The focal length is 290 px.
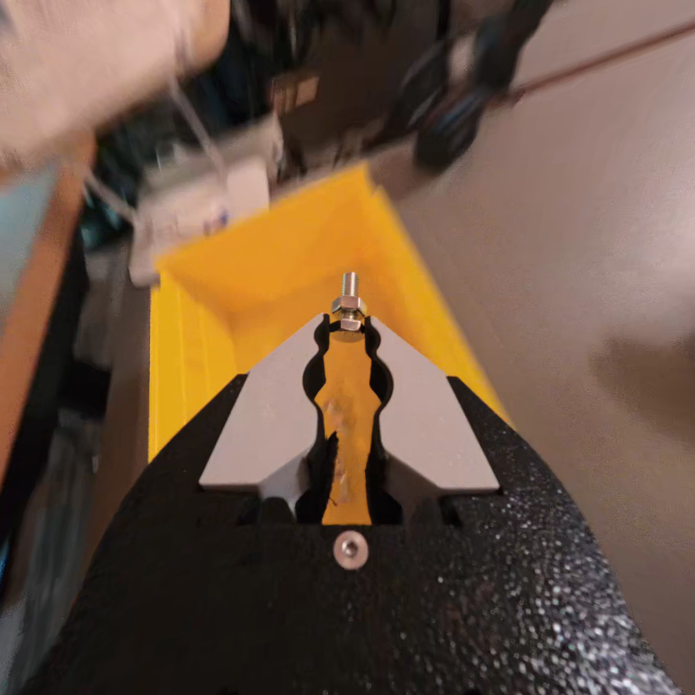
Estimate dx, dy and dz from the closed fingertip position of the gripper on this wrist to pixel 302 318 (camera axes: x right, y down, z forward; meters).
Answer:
(-0.052, -0.018, 0.182)

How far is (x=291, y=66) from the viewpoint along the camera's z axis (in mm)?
1758

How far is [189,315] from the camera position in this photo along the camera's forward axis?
0.941 feet

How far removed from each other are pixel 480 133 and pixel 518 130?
0.147 ft

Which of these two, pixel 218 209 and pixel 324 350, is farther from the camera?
pixel 218 209

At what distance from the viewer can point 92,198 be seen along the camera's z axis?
5.201 ft

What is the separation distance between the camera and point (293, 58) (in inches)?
69.70

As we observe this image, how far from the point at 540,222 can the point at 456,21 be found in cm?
232.1

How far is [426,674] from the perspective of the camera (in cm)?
3.8

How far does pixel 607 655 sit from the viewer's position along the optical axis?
4.0 cm

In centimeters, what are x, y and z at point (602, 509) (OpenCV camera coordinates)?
(18.4, 11.7, 21.1)

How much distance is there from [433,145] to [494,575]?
413 mm

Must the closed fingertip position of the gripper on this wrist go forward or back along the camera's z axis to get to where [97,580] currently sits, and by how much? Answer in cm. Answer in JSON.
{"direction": "back", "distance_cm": 10.3}

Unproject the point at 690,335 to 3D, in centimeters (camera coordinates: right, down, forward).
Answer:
(28.5, -1.0, 24.2)

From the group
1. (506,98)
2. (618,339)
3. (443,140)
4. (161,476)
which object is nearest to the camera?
(161,476)

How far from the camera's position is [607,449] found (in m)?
0.224

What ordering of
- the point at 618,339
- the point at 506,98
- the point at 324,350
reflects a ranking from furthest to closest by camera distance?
the point at 506,98, the point at 618,339, the point at 324,350

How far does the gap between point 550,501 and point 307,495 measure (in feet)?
0.702

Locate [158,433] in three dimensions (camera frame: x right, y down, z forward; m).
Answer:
(-0.133, 0.060, 0.205)

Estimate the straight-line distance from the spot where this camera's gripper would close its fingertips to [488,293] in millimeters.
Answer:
209

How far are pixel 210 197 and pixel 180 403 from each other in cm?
36.0

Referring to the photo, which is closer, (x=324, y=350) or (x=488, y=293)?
(x=324, y=350)

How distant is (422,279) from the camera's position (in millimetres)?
205

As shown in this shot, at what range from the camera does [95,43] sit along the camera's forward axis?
0.267 meters

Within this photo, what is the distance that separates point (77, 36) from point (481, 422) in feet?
1.467

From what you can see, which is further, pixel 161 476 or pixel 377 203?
pixel 377 203

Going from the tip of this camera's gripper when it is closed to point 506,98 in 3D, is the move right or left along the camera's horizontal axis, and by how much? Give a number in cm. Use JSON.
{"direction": "right", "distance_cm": 21.7}
